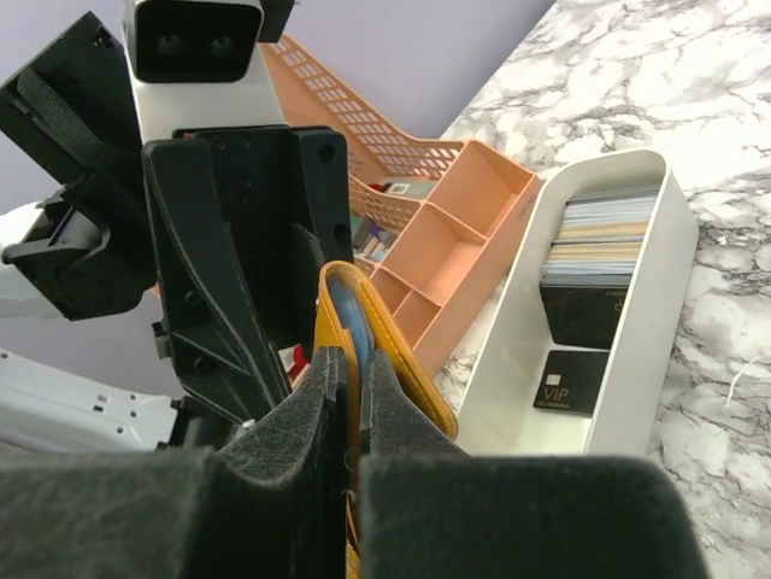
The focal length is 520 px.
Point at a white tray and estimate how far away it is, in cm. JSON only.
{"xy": [504, 427], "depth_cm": 39.2}
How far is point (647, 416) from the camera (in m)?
0.338
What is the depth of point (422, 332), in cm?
50.9
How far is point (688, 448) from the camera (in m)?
0.329
